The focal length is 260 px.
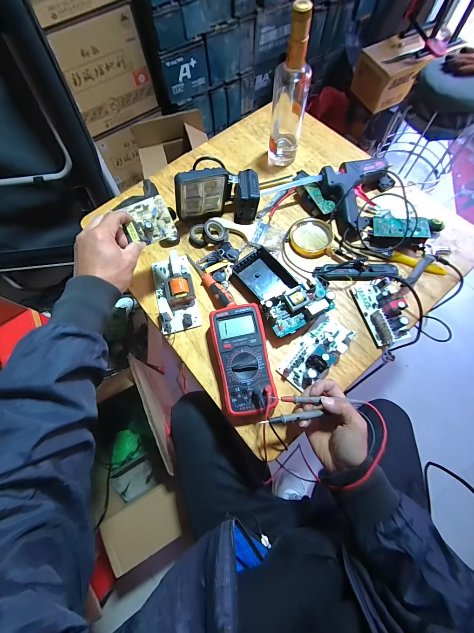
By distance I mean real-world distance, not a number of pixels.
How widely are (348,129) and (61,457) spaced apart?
1.832 metres

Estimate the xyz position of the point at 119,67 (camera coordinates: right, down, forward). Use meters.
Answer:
(-0.421, -0.892, 0.935)

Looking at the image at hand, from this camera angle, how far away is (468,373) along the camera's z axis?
105.4 cm

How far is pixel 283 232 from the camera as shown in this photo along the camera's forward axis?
566 mm

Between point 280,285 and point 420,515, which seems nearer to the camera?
point 420,515

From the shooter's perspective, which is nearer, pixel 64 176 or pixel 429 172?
pixel 64 176

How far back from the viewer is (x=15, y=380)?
0.862 ft

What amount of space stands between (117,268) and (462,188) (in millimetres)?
1671

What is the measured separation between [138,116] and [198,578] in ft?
4.626

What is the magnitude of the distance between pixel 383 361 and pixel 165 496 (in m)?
0.586

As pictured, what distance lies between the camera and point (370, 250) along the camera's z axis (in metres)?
0.525

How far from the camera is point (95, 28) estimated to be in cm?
83.7

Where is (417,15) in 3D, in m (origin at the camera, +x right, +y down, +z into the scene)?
(0.751, -1.249, 1.081)

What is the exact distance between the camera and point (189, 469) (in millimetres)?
501

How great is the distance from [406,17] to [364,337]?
150.3 cm

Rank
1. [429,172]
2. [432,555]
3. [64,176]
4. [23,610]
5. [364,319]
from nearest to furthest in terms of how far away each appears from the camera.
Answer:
[23,610], [432,555], [364,319], [64,176], [429,172]

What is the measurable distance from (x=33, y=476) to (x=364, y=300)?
54.5 cm

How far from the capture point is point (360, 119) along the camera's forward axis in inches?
52.17

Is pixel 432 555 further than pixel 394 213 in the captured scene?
No

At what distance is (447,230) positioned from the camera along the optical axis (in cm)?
55.7

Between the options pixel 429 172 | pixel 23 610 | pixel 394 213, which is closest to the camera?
pixel 23 610

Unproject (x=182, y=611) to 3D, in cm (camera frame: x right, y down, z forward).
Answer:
(-4.3, 23.3, 20.6)

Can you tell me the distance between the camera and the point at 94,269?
13.78 inches
